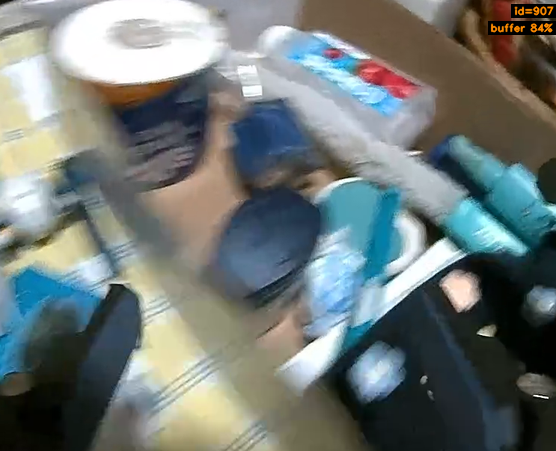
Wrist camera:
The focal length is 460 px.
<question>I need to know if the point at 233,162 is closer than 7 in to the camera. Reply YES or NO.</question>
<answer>NO.</answer>
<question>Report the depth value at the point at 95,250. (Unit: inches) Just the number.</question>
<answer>10.6</answer>
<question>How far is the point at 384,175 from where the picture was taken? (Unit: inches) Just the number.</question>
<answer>12.3</answer>
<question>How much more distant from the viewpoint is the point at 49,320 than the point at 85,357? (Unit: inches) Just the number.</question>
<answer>5.0</answer>
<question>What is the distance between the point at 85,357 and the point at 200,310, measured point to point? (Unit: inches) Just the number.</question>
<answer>4.7</answer>
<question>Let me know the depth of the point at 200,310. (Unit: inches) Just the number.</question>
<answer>8.1</answer>
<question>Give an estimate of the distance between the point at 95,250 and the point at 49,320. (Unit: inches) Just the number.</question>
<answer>2.6</answer>
